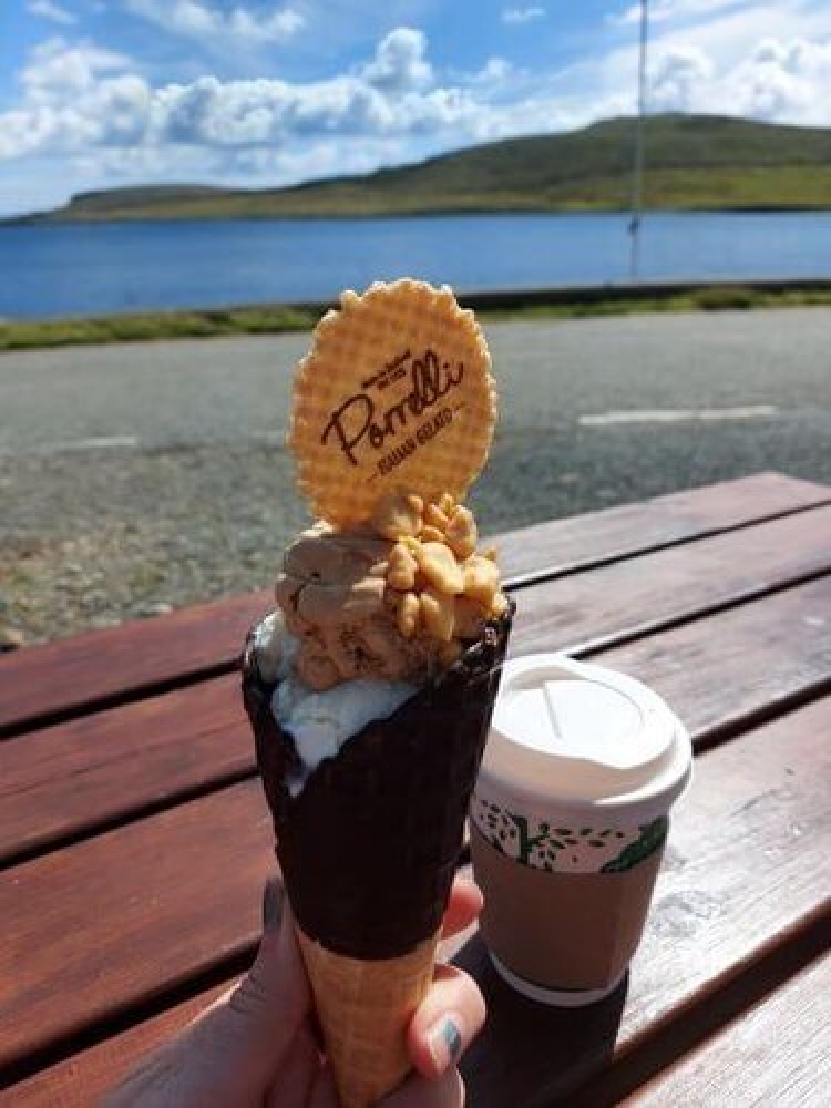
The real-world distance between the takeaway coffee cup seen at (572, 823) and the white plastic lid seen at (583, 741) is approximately 0.030 m.
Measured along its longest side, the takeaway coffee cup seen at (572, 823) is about 0.118 m.
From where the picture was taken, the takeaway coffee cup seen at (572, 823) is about 0.523 m away.
